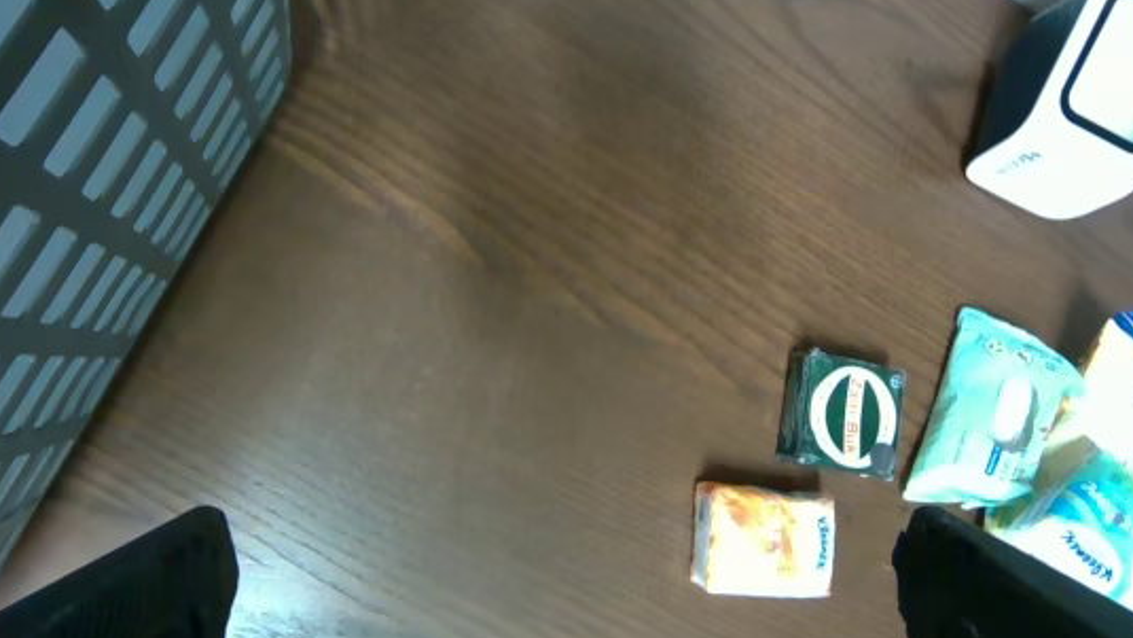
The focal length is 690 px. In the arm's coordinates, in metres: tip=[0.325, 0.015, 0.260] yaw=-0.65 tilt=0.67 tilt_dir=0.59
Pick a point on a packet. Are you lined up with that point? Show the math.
Packet: at (1009, 380)
Where the gripper would land if lowered straight down: (425, 455)
Offset right in the image ≈ 0.329 m
Offset up in the image ≈ 0.043 m
Image right, in the arm's axes = (cos(yaw), sin(yaw)) = (cos(-0.65), sin(-0.65)) = (0.796, -0.605)
Image up, in the arm's axes = (-sin(yaw), cos(yaw)) = (0.605, 0.796)
Move = offset right * image right + offset up * image up = 0.329 * (0.796, -0.605) + 0.043 * (0.605, 0.796) = (0.288, -0.165) m
Goal = tip + move = (0.325, 0.015) + (0.288, -0.165) = (0.613, -0.150) m
Distance to move = sqrt(0.288^2 + (-0.165)^2) = 0.332 m
Lined up (within 0.02 m)? 0.332 >= 0.02, so no
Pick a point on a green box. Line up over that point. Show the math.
Green box: at (843, 391)
Where the gripper would land if lowered straight down: (425, 455)
Offset right in the image ≈ 0.227 m
Offset up in the image ≈ 0.035 m
Image right, in the arm's axes = (cos(yaw), sin(yaw)) = (cos(-0.65), sin(-0.65)) = (0.796, -0.605)
Image up, in the arm's axes = (-sin(yaw), cos(yaw)) = (0.605, 0.796)
Move = offset right * image right + offset up * image up = 0.227 * (0.796, -0.605) + 0.035 * (0.605, 0.796) = (0.202, -0.109) m
Goal = tip + move = (0.325, 0.015) + (0.202, -0.109) = (0.527, -0.094) m
Distance to move = sqrt(0.202^2 + (-0.109)^2) = 0.230 m
Lined up to begin with (within 0.02 m)? 0.230 >= 0.02, so no
